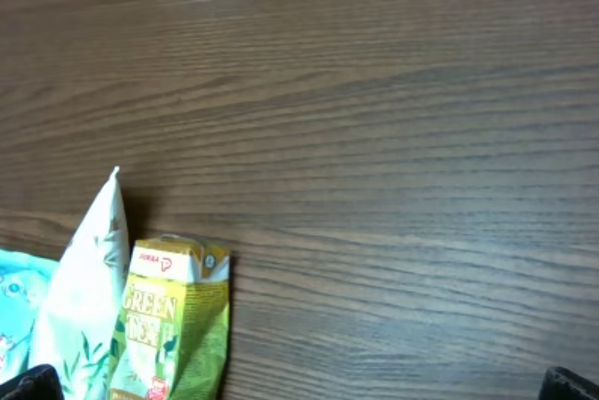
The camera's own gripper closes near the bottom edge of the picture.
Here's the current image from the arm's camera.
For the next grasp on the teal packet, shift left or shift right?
left
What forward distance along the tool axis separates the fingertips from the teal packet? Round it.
24 cm
